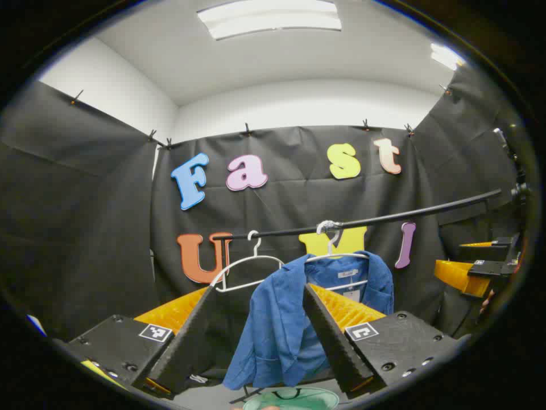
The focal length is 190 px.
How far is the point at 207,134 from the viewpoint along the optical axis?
68.81 inches

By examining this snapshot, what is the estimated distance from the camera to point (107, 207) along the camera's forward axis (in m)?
0.579

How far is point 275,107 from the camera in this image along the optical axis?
163.8 cm

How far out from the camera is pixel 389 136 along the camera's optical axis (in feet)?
2.750

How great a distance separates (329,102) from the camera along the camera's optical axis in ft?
4.957

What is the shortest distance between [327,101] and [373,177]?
1249 mm

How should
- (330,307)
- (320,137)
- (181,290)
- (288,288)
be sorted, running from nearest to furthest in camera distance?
(330,307) < (288,288) < (181,290) < (320,137)

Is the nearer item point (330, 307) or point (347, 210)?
point (330, 307)

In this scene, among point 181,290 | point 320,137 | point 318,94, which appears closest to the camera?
point 181,290

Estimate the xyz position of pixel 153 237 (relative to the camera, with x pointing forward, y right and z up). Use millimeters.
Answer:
(828, -656, -202)

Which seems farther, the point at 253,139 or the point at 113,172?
the point at 253,139

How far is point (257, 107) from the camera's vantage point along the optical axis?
1686mm

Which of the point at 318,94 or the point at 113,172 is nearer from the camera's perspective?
the point at 113,172

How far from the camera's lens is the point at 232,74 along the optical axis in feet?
5.326

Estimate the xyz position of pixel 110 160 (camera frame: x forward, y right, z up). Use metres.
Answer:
(0.610, -0.811, 0.264)

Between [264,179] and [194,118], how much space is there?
5.685 feet

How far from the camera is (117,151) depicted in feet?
2.150

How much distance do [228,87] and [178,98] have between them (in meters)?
0.748

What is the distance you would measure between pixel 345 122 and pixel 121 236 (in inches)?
58.94

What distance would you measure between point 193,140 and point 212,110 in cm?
121.4

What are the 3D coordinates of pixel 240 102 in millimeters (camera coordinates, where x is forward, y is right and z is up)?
(1772, -347, 1346)

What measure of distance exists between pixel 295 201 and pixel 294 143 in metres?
0.376

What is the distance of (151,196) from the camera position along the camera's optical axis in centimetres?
87.5
